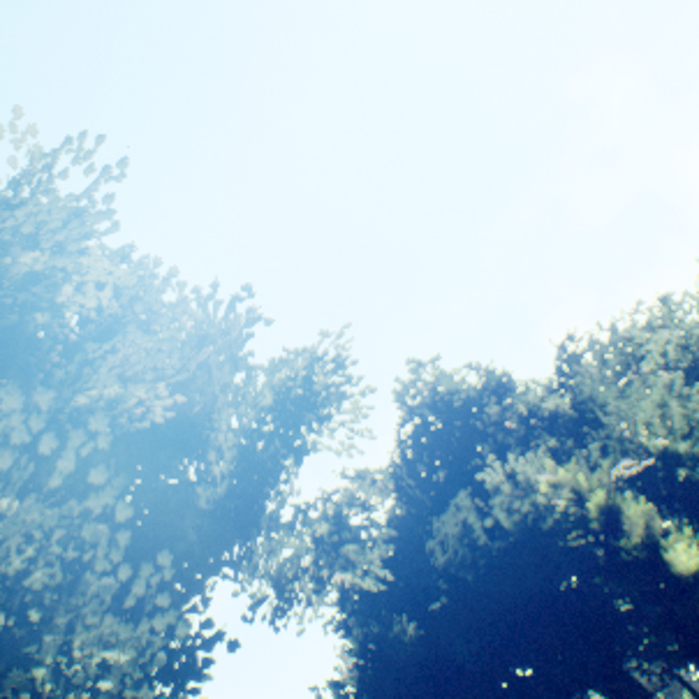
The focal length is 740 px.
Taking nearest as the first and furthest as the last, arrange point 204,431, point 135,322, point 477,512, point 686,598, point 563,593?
point 135,322, point 204,431, point 686,598, point 563,593, point 477,512

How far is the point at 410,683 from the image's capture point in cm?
4575

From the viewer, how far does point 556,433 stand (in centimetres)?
5502

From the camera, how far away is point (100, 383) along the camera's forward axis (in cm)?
2318

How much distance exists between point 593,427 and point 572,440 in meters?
3.92

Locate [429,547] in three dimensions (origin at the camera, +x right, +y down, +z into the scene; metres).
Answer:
(4.28, 11.15, 49.27)

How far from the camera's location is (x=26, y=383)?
77.1ft

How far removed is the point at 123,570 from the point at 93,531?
2.04 meters

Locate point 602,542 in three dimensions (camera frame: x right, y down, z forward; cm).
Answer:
(1145, 837, 3959)

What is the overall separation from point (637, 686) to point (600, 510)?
51.4 feet

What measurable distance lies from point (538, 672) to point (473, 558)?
6.28m

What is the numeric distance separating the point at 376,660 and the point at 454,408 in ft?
53.9

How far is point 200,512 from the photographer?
27.8 m

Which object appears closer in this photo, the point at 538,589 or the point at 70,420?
the point at 70,420

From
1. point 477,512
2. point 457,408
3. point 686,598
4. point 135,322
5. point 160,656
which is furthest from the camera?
point 457,408

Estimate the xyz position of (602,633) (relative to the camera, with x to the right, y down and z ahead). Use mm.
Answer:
(12862, 14157, 45747)

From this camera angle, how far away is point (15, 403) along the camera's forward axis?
17146mm

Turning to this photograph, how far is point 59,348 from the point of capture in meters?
25.0

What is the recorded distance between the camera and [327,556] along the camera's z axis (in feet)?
118

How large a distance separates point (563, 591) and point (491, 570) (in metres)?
3.82

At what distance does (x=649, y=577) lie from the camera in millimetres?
38763

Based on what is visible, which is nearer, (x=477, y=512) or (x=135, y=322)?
(x=135, y=322)
